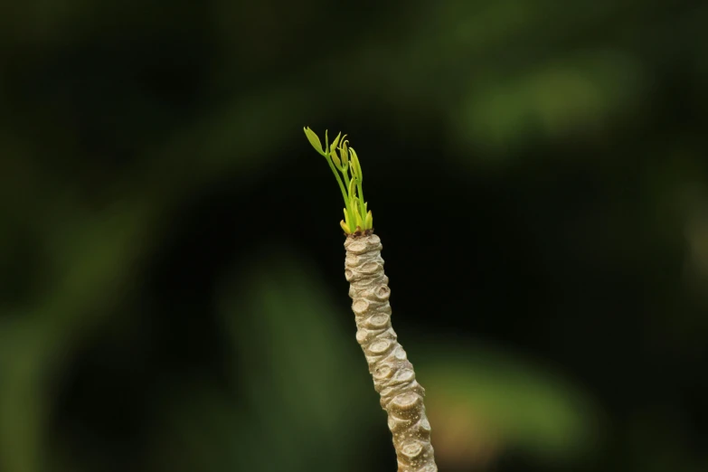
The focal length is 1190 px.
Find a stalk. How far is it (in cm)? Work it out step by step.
Position in the image: (380, 317)
Endpoints: (325, 133), (418, 469)
Size in pixels = sqrt((418 - 325)^2 + (469 - 133)^2) = 349 px
Actual size ≈ 14.5 cm
Depth = focal length * actual size / size in pixels = 1190 * 14.5 / 349 = 49.4 cm
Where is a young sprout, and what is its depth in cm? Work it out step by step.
Position in the image: (345, 183)
Endpoints: (325, 131), (364, 231)
Size in pixels = sqrt((364 - 325)^2 + (231 - 131)^2) = 107 px
Actual size ≈ 4.5 cm
Depth = focal length * actual size / size in pixels = 1190 * 4.5 / 107 = 50.0 cm
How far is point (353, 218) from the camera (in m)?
0.497
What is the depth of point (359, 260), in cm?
49.5
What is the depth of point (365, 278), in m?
0.495
